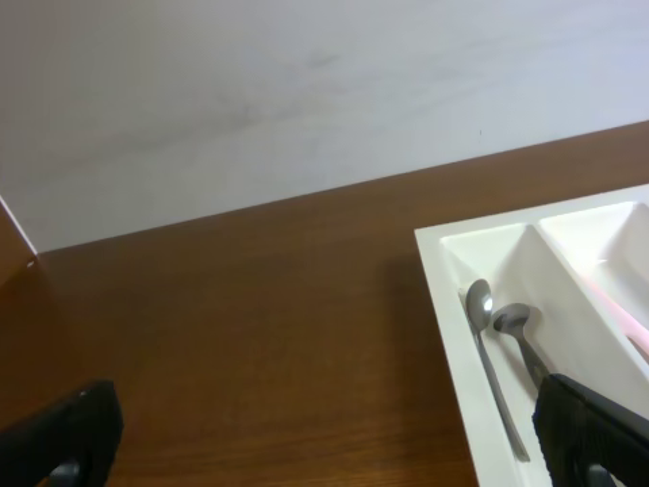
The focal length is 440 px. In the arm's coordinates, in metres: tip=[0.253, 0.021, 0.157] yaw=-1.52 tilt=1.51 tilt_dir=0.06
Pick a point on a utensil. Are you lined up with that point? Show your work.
Utensil: at (479, 296)
Where the gripper would land, going straight down: below the image
Error right in the image ≈ 0.079 m
Error up in the image ≈ 0.198 m
Image right, in the arm's axes = (cos(yaw), sin(yaw)) = (cos(-1.52), sin(-1.52)) = (0.051, -0.999)
Image up, in the arm's axes = (-sin(yaw), cos(yaw)) = (0.999, 0.051)
Move = error right * image right + error up * image up = 0.079 * (0.051, -0.999) + 0.198 * (0.999, 0.051) = (0.202, -0.069) m
Target = tip + move = (0.253, 0.021) + (0.202, -0.069) = (0.455, -0.048) m
Length of the move = sqrt(0.202^2 + (-0.069)^2) = 0.213 m
Lined up (within 0.02 m)? 0.213 >= 0.02, so no
